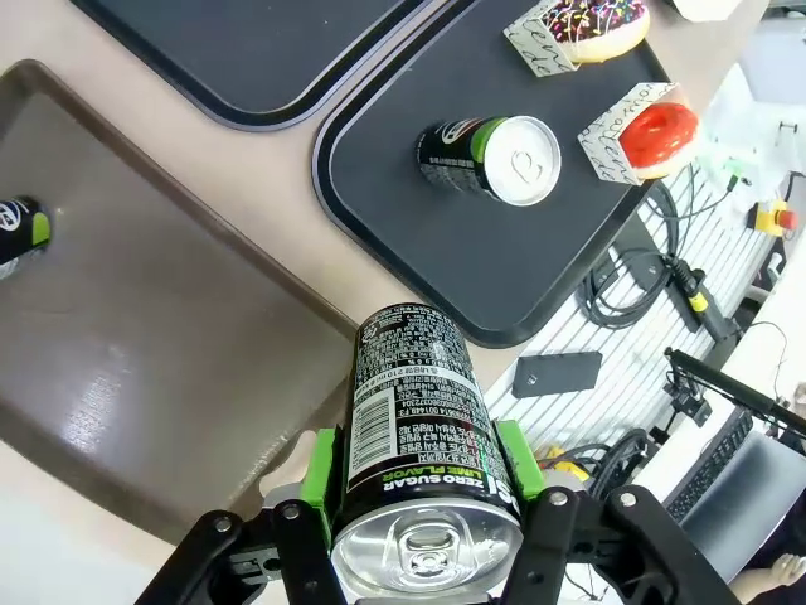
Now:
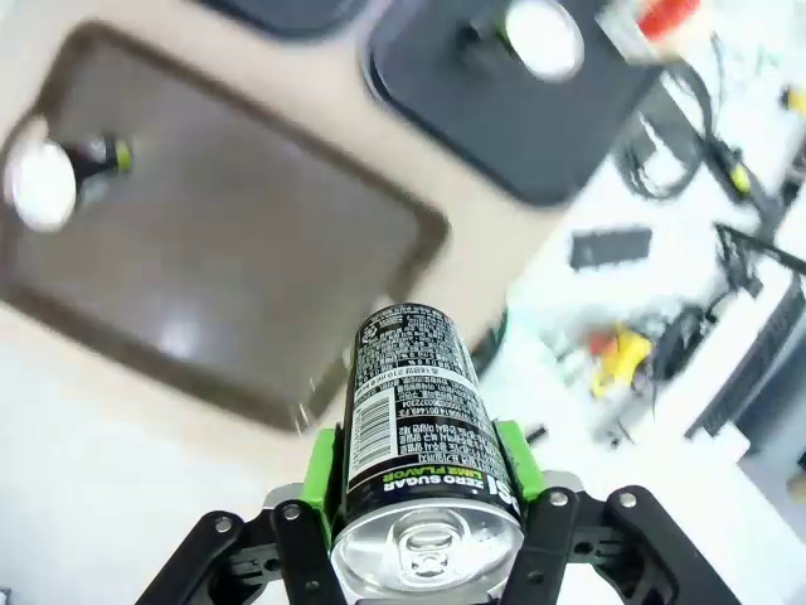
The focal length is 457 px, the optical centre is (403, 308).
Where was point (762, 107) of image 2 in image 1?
[729, 227]
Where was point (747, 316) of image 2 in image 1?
[691, 437]
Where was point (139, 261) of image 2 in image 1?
[46, 342]
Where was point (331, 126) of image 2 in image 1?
[267, 229]
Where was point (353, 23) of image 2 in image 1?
[307, 114]
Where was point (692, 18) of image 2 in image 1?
[683, 149]
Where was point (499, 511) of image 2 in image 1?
on the gripper
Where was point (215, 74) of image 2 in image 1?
[149, 150]
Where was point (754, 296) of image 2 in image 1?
[700, 419]
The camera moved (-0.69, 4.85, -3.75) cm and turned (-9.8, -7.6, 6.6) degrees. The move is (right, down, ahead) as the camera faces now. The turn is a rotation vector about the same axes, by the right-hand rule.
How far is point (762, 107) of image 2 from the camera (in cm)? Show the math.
In image 1: (729, 227)
Lens distortion: too large to triangulate
Depth: about 61.0 cm
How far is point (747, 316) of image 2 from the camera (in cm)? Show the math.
In image 1: (691, 437)
Lens distortion: too large to triangulate
Depth: about 76.1 cm
